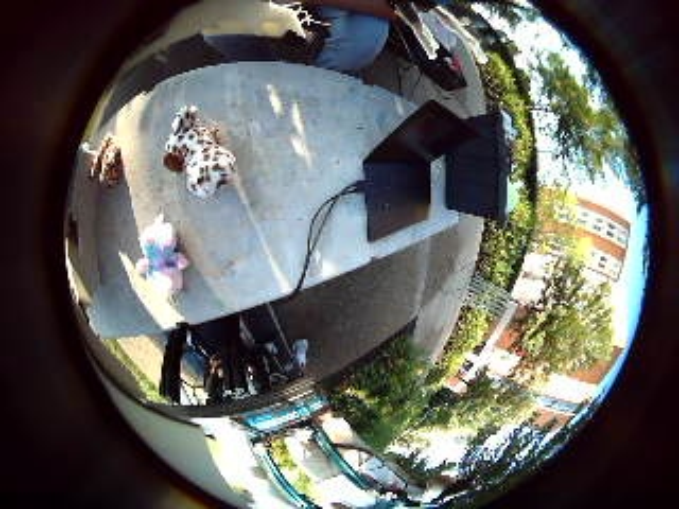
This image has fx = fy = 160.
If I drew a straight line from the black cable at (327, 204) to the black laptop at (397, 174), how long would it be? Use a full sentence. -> As the crow flies, the black cable at (327, 204) to the black laptop at (397, 174) is 260 mm.
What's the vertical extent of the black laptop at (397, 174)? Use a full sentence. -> In this pose, the height of the black laptop at (397, 174) is 211 mm.
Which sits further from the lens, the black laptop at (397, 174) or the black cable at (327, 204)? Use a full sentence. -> Comparing how far the black cable at (327, 204) and the black laptop at (397, 174) are from the camera, the farther is the black laptop.
